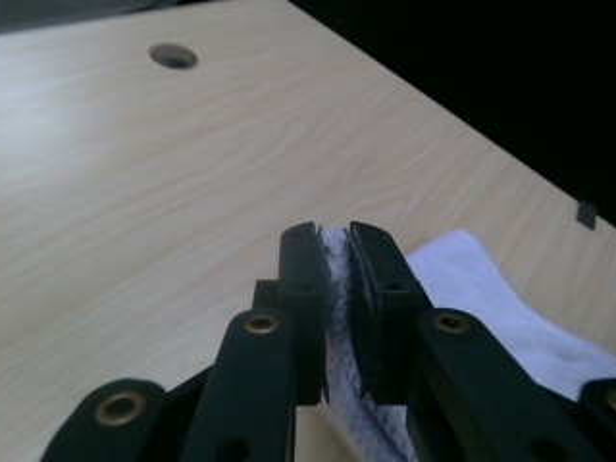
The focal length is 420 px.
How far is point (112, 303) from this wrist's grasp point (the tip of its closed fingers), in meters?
0.188

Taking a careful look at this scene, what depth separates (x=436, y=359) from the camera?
6.2 cm

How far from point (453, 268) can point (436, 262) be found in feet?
0.051

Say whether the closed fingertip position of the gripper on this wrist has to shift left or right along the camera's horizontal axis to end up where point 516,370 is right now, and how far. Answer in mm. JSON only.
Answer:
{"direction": "right", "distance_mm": 23}

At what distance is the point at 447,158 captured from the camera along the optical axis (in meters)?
0.467

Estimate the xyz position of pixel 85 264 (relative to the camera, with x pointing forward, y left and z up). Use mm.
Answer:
(258, 141, -21)

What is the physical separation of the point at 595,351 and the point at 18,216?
1.404 ft

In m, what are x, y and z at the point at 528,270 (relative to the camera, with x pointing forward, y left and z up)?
(0.391, -0.203, -0.036)

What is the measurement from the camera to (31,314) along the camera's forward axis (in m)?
0.229

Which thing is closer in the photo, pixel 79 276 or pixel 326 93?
pixel 79 276

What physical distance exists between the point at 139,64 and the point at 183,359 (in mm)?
302

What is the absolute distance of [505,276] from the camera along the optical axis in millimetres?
374

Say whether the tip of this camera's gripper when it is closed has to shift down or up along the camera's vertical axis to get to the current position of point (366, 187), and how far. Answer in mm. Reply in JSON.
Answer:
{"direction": "up", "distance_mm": 47}

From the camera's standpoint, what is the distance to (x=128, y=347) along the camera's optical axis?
9.27 inches

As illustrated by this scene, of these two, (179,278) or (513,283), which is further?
(513,283)

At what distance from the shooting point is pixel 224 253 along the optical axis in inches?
11.68

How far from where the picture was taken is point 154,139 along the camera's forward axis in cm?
34.4

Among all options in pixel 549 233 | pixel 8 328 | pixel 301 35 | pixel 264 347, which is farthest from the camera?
pixel 301 35

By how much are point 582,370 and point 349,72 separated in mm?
396

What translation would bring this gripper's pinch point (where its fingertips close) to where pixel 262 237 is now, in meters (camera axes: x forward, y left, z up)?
(0.203, 0.041, 0.001)

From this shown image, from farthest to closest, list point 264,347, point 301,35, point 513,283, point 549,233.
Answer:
1. point 301,35
2. point 549,233
3. point 513,283
4. point 264,347

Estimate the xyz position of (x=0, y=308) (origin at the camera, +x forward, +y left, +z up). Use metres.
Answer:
(0.226, 0.173, -0.044)

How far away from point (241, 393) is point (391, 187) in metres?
0.365

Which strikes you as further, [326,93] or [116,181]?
[326,93]

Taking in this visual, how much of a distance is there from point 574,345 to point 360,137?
26.4cm

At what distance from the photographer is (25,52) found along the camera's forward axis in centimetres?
36.1

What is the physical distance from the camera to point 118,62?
393 mm
